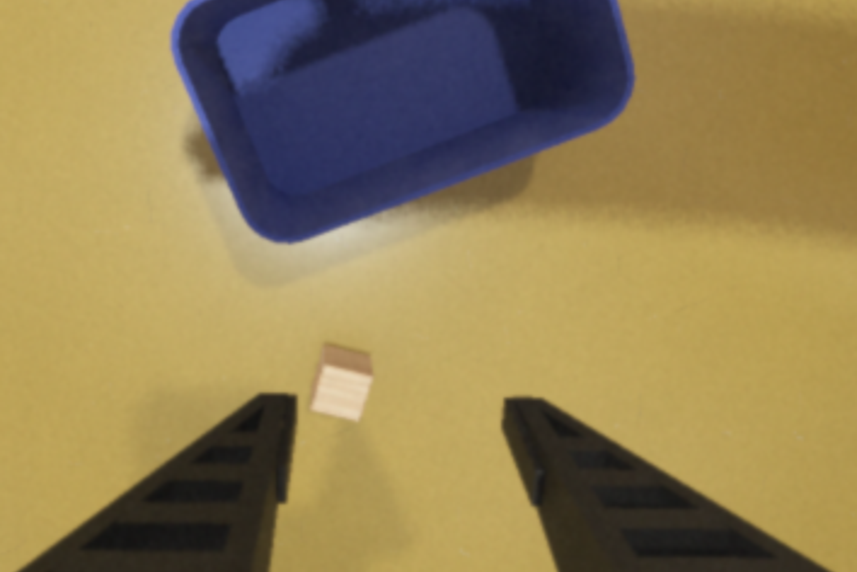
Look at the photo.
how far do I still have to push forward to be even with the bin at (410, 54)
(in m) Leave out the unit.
0.166

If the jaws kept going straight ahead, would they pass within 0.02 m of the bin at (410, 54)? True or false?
False.

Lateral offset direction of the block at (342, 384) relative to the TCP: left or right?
left

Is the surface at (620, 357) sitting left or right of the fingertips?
right

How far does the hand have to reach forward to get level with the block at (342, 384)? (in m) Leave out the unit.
0.141

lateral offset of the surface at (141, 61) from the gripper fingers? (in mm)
89 left

